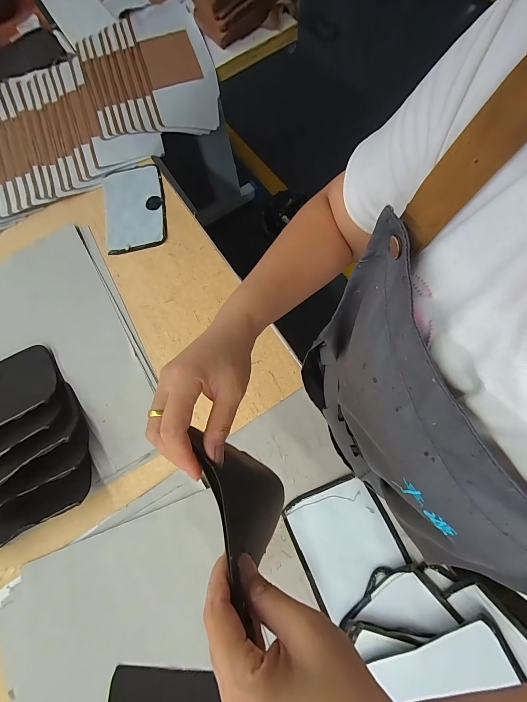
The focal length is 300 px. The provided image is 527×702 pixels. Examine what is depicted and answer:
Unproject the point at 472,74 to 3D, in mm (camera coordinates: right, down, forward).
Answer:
(111, -147, 157)

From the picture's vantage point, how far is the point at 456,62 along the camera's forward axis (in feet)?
0.54

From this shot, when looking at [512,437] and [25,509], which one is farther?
[25,509]

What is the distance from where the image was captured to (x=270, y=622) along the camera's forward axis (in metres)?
0.17

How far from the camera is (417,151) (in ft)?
0.65

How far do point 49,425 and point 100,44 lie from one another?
3.209ft

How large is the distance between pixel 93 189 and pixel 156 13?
55.7 cm

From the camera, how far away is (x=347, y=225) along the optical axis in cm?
31.5

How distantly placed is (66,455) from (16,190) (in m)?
0.64

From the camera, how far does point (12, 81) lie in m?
0.75

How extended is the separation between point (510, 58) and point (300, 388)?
45.0 cm

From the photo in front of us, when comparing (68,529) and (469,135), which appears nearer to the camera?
(469,135)

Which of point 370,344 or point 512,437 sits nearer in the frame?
point 512,437

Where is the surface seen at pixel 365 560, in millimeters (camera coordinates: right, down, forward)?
(157, 323, 455)

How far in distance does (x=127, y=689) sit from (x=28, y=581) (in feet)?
0.74

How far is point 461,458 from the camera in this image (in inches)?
5.71

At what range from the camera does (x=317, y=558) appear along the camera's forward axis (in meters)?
0.46

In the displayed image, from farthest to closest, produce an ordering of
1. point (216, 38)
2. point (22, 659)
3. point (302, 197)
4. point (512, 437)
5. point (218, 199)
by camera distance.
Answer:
1. point (218, 199)
2. point (302, 197)
3. point (216, 38)
4. point (22, 659)
5. point (512, 437)

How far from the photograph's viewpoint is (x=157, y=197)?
672mm

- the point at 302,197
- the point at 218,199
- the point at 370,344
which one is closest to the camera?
the point at 370,344

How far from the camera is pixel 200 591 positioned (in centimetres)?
46.5

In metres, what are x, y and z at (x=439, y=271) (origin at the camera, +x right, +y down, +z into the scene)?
(0.101, -0.046, 0.169)

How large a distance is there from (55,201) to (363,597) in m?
0.98
